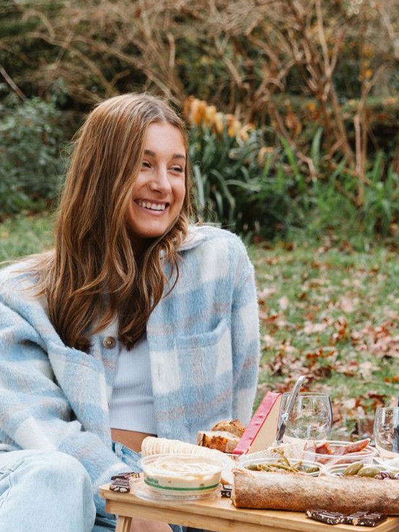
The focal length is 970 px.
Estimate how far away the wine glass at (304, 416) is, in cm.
234.0
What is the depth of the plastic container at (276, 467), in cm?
210.4
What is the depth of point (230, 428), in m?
2.633
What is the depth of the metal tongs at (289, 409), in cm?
239.8
